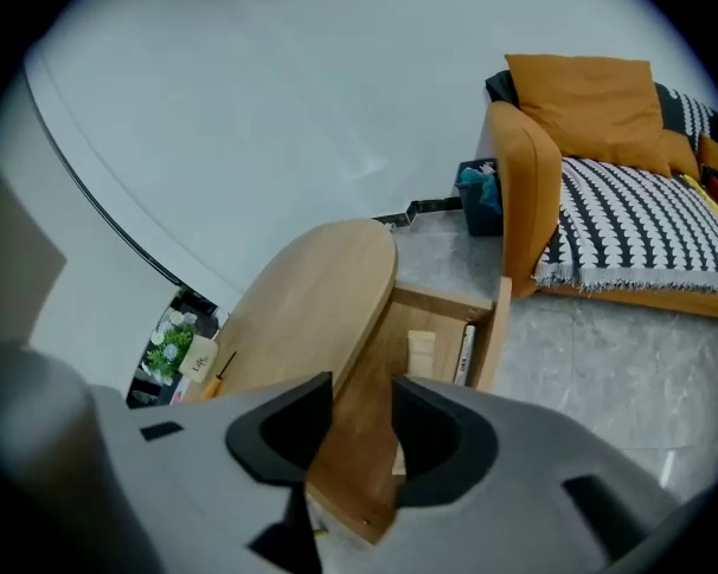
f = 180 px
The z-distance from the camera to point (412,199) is 103.4 cm.
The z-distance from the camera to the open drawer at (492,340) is 17.8 cm.
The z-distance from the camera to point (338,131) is 81.0 cm.
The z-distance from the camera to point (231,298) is 61.5 cm.
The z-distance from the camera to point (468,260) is 73.8 cm.
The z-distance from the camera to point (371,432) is 22.9 cm.
